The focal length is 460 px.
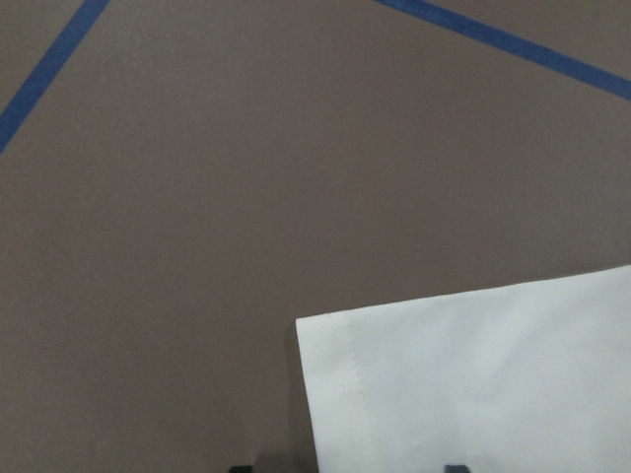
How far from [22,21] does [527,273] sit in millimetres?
236

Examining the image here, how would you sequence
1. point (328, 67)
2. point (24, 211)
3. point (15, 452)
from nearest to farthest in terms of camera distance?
point (15, 452) < point (24, 211) < point (328, 67)

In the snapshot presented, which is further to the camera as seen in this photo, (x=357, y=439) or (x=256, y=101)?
(x=256, y=101)

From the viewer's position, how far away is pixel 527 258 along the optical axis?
0.175m

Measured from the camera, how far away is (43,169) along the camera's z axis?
0.589ft

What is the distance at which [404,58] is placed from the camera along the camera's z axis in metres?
0.198

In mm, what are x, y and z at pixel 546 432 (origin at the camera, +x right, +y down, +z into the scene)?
(80, 67, 158)

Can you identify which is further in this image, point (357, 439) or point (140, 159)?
point (140, 159)

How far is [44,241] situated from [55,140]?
0.042m

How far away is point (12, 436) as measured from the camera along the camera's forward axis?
0.502ft

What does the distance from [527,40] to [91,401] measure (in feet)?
0.748

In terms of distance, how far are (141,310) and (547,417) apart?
149 millimetres

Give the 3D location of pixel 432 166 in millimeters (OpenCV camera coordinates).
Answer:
(47, -29, 184)

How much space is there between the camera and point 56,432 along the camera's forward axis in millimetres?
154

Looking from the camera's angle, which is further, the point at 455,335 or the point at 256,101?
the point at 256,101

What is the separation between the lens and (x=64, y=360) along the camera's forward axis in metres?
0.160

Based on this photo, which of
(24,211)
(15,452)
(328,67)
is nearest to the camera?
(15,452)

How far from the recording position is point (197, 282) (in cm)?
16.9

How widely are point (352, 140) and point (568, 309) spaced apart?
10.5 cm

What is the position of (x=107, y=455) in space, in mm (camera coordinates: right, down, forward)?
(-69, 73, 152)

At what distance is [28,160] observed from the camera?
180 millimetres

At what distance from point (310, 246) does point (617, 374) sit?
0.396ft

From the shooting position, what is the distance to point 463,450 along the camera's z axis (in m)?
0.156
